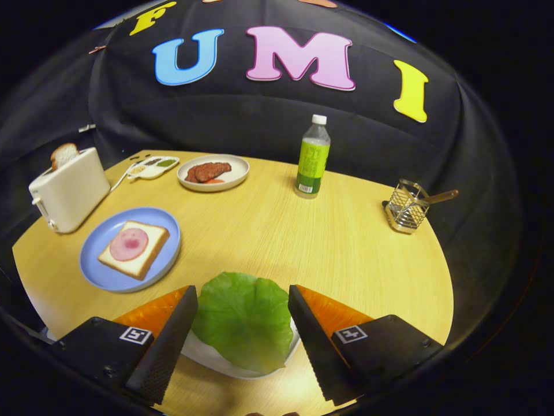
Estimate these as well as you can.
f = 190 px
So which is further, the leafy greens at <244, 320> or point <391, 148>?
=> Point <391, 148> sits farther back.
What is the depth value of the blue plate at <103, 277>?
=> About 18.2 centimeters from the camera.
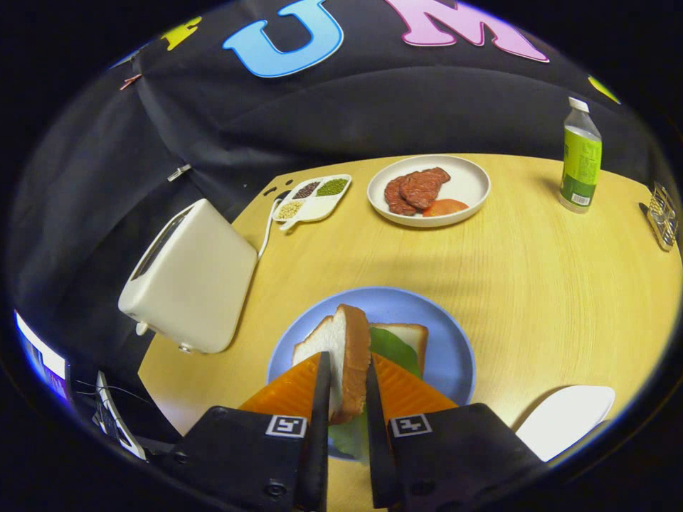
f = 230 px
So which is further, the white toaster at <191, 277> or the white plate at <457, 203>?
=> The white plate sits farther back.
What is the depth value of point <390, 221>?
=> About 34.2 centimeters from the camera.
